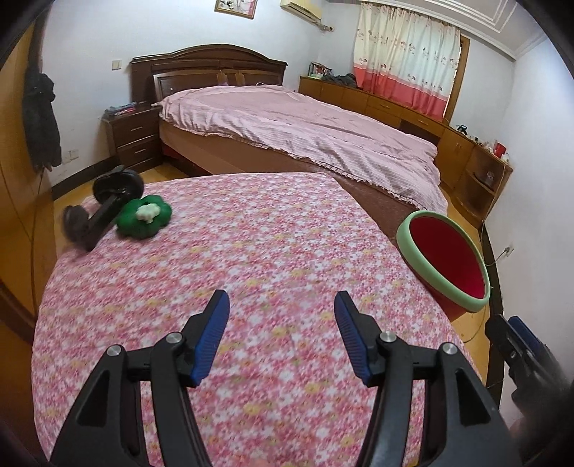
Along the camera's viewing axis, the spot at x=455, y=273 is 41.4 cm out.
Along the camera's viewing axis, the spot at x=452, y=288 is 25.3 cm out.
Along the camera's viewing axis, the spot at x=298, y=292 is 25.7 cm out.
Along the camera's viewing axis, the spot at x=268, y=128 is 101.4 cm out.
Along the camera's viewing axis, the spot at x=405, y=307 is 25.6 cm out.
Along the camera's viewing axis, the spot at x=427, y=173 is 77.5 cm out.
